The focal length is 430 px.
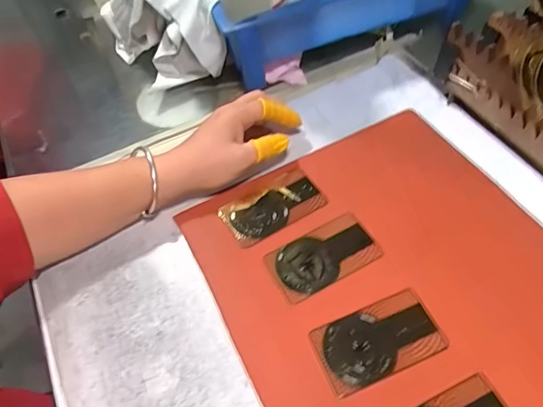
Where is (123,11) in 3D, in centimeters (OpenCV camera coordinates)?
(-17.9, -23.3, 52.4)

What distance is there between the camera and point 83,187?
348 mm

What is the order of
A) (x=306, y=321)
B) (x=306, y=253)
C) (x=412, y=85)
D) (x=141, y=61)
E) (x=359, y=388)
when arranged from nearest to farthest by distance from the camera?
1. (x=359, y=388)
2. (x=306, y=321)
3. (x=306, y=253)
4. (x=412, y=85)
5. (x=141, y=61)

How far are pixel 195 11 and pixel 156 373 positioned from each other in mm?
343

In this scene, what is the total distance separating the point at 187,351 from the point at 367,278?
0.14 metres

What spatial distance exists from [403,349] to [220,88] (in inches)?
13.68

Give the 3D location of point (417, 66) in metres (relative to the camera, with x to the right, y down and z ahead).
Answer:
(0.164, -0.155, 0.488)

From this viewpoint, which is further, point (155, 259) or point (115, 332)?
point (155, 259)

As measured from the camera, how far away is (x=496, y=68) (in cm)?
38.3

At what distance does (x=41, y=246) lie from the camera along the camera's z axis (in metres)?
0.35

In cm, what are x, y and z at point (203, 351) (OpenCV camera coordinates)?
(-4.9, 10.7, 31.4)

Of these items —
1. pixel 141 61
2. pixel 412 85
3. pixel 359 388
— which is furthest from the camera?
pixel 141 61

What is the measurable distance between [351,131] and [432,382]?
0.24m

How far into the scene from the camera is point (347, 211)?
1.199 ft

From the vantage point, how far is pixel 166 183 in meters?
0.36

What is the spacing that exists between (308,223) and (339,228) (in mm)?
26

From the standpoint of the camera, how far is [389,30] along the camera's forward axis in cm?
50.8

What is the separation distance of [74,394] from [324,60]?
41.1cm

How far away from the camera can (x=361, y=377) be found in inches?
11.40

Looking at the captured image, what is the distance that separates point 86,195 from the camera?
35.0 cm

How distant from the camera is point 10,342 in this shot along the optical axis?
1026 mm

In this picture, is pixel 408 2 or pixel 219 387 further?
pixel 408 2

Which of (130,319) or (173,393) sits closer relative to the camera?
(173,393)
